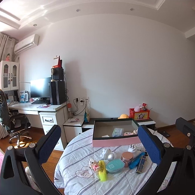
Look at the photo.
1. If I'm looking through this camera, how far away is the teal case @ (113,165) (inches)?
Depth: 10.3 inches.
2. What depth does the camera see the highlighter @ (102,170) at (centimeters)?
Depth: 25.6 centimeters.
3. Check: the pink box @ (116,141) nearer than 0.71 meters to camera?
Yes.
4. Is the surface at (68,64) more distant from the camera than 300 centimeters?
No.
